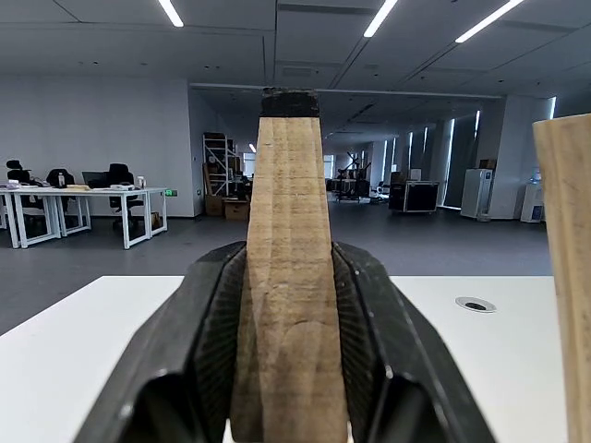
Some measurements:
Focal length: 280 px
Measured from the camera, the farther of the leg located at (287, 278) and point (148, 291) is point (148, 291).
The camera's distance to point (569, 158) comes out to 133 millimeters.
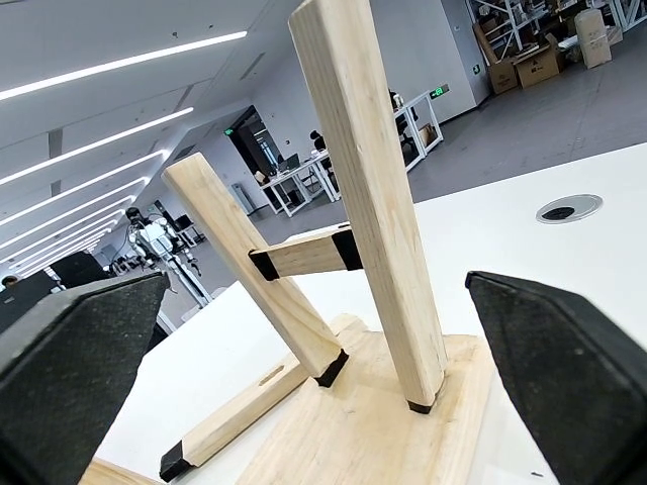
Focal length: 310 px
Measured from the camera, the farther of point (509, 421) and the standing legs located at (369, 202) is point (509, 421).
The camera's distance to point (449, 250) comes out to 396 millimeters.
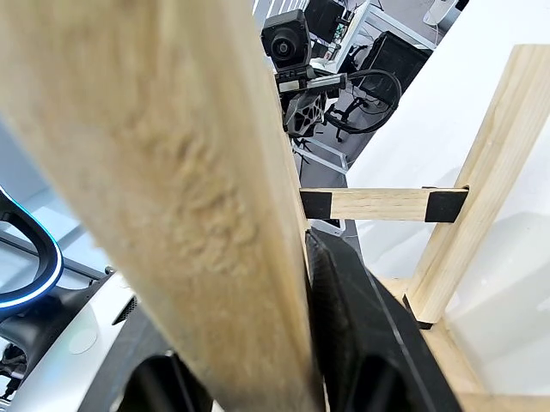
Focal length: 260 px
The camera's distance to the short crossbar located at (378, 205) comes out to 227 millimeters.
